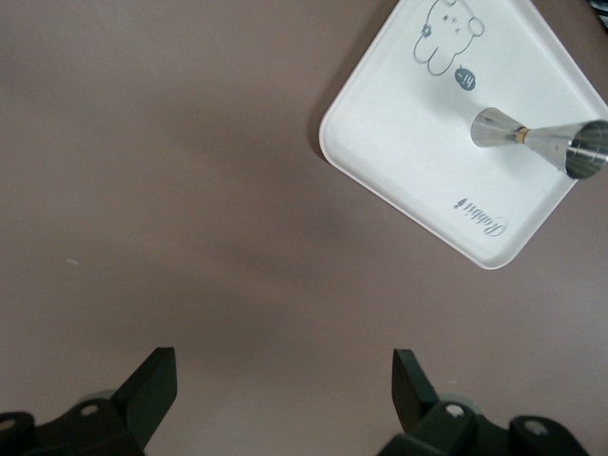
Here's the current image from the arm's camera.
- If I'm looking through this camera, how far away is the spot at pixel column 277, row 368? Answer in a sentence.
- Along the camera's viewing axis, the spot at pixel column 277, row 368 is 17.5 inches out.
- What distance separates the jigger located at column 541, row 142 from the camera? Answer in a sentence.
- From the lens, the jigger located at column 541, row 142 is about 12.2 inches away.
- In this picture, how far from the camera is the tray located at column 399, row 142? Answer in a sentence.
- The image puts the tray located at column 399, row 142 at a depth of 14.4 inches.
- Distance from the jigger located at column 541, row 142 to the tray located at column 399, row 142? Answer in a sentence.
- Measured point to point, the tray located at column 399, row 142 and the jigger located at column 541, row 142 are 4.8 inches apart.
